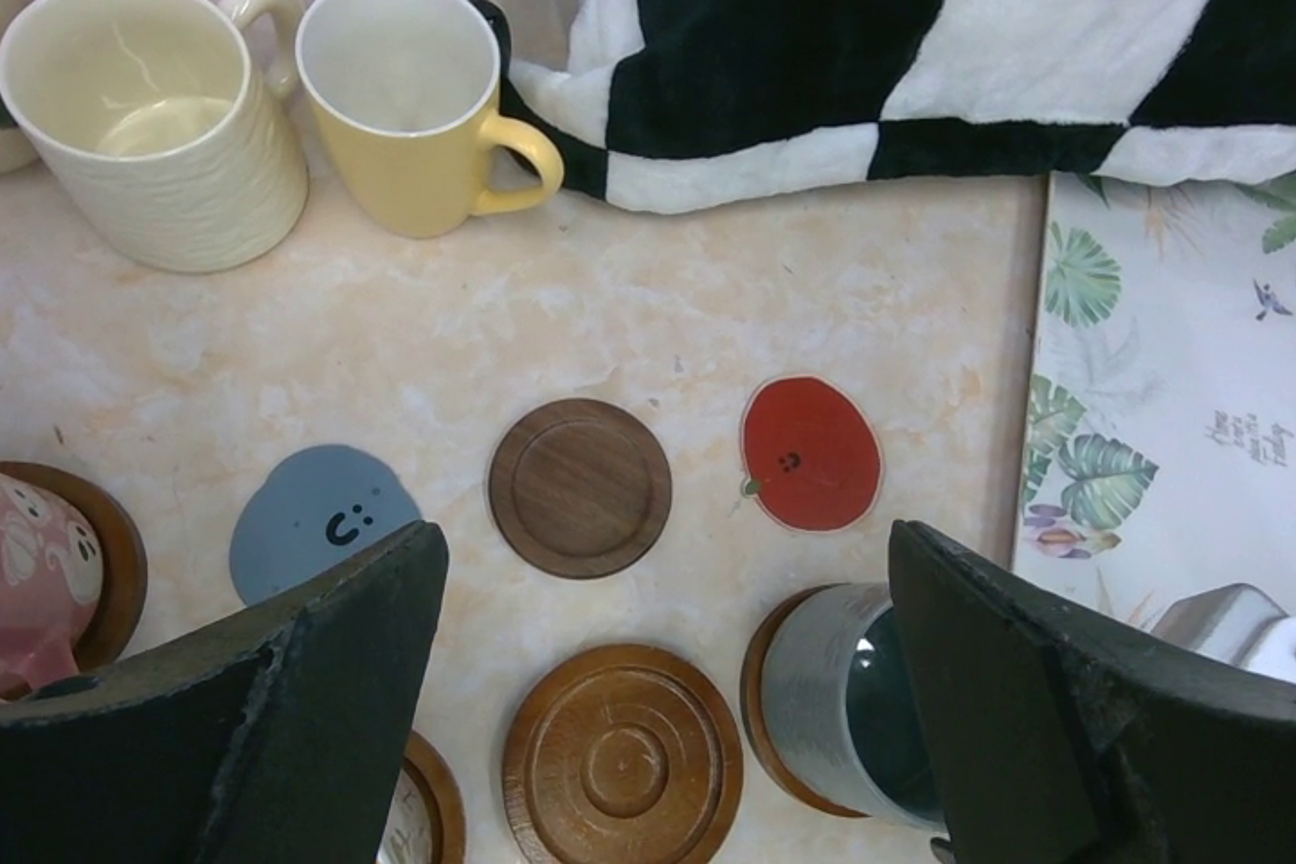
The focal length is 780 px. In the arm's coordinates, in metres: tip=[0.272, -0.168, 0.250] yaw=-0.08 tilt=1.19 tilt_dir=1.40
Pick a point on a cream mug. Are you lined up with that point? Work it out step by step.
Cream mug: at (144, 108)
Spot straight below the gripper: (557, 624)
Offset right in the picture ≈ -0.215 m
Offset up in the picture ≈ 0.242 m
Picture right, in the arm's axes = (cos(yaw), sin(yaw)) = (cos(-0.08), sin(-0.08)) = (0.997, -0.080)
Picture up, in the arm's axes = (-sin(yaw), cos(yaw)) = (0.080, 0.997)
Move = offset right * picture right + offset up * picture up = -0.215 * (0.997, -0.080) + 0.242 * (0.080, 0.997) = (-0.195, 0.258) m
Goal = tip + move = (0.272, -0.168) + (-0.195, 0.258) = (0.077, 0.090) m
Length of the move = sqrt((-0.195)^2 + 0.258^2) = 0.323 m
Lined up (within 0.02 m)? 0.323 >= 0.02, so no
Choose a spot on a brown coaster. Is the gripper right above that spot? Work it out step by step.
Brown coaster: at (621, 751)
Spot straight below the gripper: (557, 624)
Offset right in the picture ≈ 0.032 m
Offset up in the picture ≈ -0.057 m
Picture right, in the arm's axes = (cos(yaw), sin(yaw)) = (cos(-0.08), sin(-0.08)) = (0.997, -0.080)
Picture up, in the arm's axes = (-sin(yaw), cos(yaw)) = (0.080, 0.997)
Move = offset right * picture right + offset up * picture up = 0.032 * (0.997, -0.080) + (-0.057) * (0.080, 0.997) = (0.027, -0.059) m
Goal = tip + move = (0.272, -0.168) + (0.027, -0.059) = (0.299, -0.227) m
Length of the move = sqrt(0.027^2 + (-0.059)^2) = 0.065 m
Lined up (within 0.02 m)? 0.065 >= 0.02, so no
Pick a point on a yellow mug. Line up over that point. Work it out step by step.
Yellow mug: at (400, 63)
Spot straight below the gripper: (557, 624)
Offset right in the picture ≈ -0.089 m
Offset up in the picture ≈ 0.242 m
Picture right, in the arm's axes = (cos(yaw), sin(yaw)) = (cos(-0.08), sin(-0.08)) = (0.997, -0.080)
Picture up, in the arm's axes = (-sin(yaw), cos(yaw)) = (0.080, 0.997)
Move = offset right * picture right + offset up * picture up = -0.089 * (0.997, -0.080) + 0.242 * (0.080, 0.997) = (-0.069, 0.248) m
Goal = tip + move = (0.272, -0.168) + (-0.069, 0.248) = (0.203, 0.080) m
Length of the move = sqrt((-0.069)^2 + 0.248^2) = 0.257 m
Lined up already (within 0.02 m)? 0.257 >= 0.02, so no
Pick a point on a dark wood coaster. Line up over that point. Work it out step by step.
Dark wood coaster: at (765, 751)
Spot straight below the gripper: (557, 624)
Offset right in the picture ≈ 0.100 m
Offset up in the picture ≈ -0.057 m
Picture right, in the arm's axes = (cos(yaw), sin(yaw)) = (cos(-0.08), sin(-0.08)) = (0.997, -0.080)
Picture up, in the arm's axes = (-sin(yaw), cos(yaw)) = (0.080, 0.997)
Move = offset right * picture right + offset up * picture up = 0.100 * (0.997, -0.080) + (-0.057) * (0.080, 0.997) = (0.095, -0.065) m
Goal = tip + move = (0.272, -0.168) + (0.095, -0.065) = (0.367, -0.233) m
Length of the move = sqrt(0.095^2 + (-0.065)^2) = 0.115 m
Lined up already (within 0.02 m)? 0.115 >= 0.02, so no
